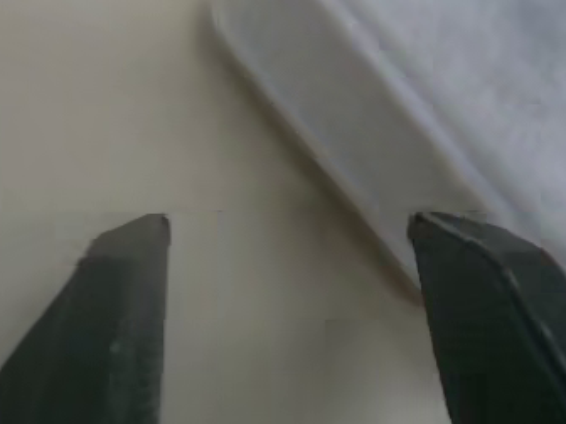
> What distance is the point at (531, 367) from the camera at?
About 6.8 cm
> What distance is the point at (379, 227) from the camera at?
About 12.2 cm
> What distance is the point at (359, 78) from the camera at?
About 11.1 cm
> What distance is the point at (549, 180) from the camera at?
About 11.0 cm
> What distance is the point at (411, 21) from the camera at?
About 11.3 cm
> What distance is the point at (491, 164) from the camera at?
About 10.6 cm
